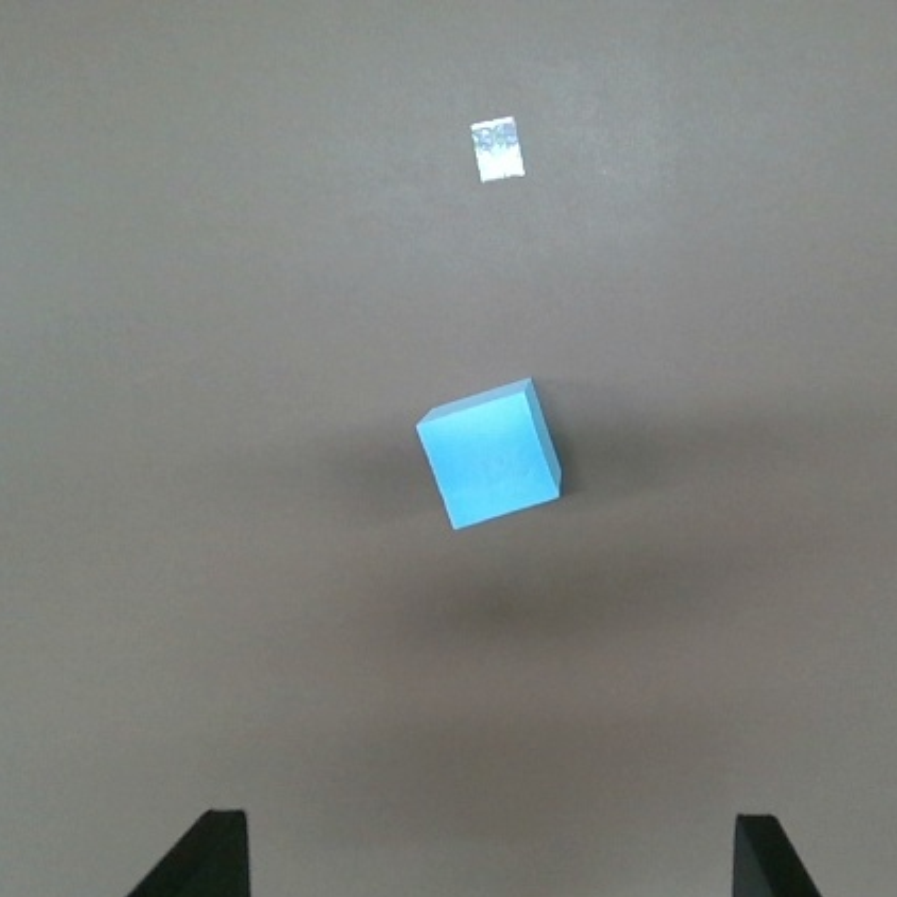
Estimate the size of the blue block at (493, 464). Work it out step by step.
Actual size: about 6.6 cm
Edge pixels: (471, 396), (509, 513)
Apparent size = sqrt((509 - 471)^2 + (513 - 396)^2) = 123 px
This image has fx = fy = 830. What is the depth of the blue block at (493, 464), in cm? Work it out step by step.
Depth = focal length * actual size / apparent size = 830 * 6.6 / 123 = 44.5 cm
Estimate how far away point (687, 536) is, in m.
0.50
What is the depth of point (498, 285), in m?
0.46
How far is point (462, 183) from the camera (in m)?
0.45
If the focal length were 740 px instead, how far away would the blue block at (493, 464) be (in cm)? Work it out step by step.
Depth = focal length * actual size / apparent size = 740 * 6.6 / 123 = 39.7 cm
